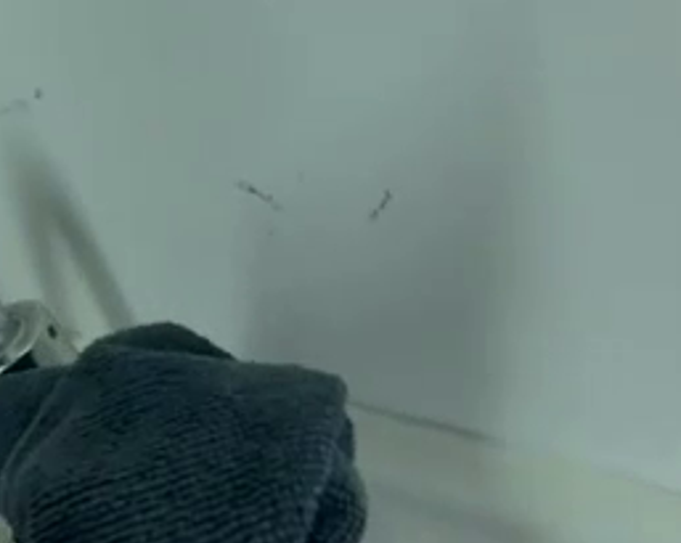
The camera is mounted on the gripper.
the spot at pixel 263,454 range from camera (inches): 2.6
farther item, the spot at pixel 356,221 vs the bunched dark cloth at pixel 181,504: spot at pixel 356,221
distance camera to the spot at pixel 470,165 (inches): 3.7
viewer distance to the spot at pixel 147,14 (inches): 3.5
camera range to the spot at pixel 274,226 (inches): 4.6
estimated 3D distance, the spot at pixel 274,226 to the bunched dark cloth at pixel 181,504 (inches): 3.2
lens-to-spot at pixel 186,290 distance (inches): 5.6
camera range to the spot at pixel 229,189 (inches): 4.5
